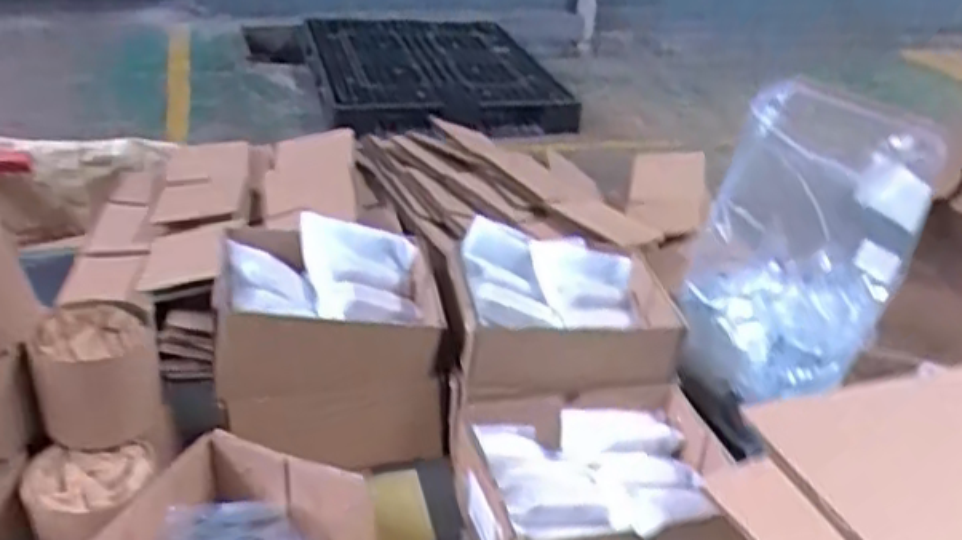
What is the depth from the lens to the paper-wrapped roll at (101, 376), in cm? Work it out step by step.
Opposite edges: (94, 304), (94, 450)
Physical size parallel to the image plane ≈ 11.6 cm
Apparent size = 450 - 304 = 146 px
Focal length ≈ 890 px
Distance = focal length * physical size / apparent size = 890 * 11.6 / 146 = 70.7 cm
